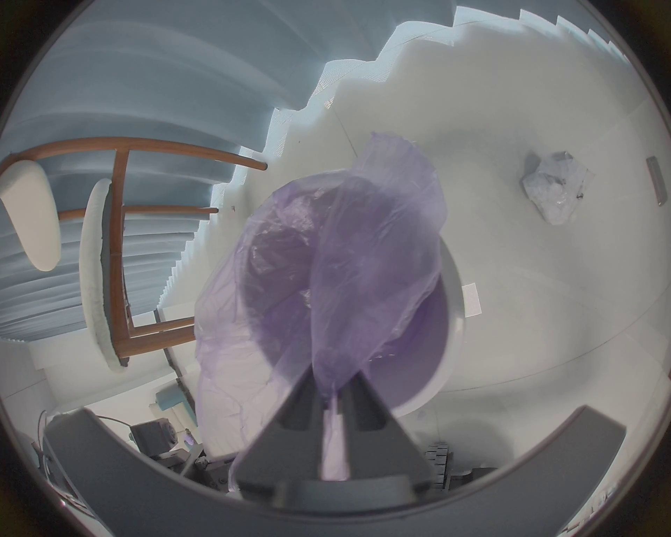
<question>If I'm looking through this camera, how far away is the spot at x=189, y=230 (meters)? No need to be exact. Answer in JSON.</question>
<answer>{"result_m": 0.70}</answer>
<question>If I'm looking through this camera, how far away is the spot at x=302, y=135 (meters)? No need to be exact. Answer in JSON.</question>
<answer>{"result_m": 0.42}</answer>
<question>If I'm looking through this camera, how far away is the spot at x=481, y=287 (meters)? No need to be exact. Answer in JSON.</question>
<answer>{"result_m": 0.27}</answer>
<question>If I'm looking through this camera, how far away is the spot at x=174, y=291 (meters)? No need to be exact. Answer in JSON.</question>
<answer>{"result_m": 1.25}</answer>
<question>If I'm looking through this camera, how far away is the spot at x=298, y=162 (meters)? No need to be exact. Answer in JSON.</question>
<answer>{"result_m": 0.44}</answer>
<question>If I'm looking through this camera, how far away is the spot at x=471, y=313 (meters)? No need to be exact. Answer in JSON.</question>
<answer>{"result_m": 0.28}</answer>
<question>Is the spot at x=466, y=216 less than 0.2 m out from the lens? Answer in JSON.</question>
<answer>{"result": false}</answer>
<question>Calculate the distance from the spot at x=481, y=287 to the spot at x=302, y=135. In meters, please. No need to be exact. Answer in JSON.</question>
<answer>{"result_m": 0.56}</answer>
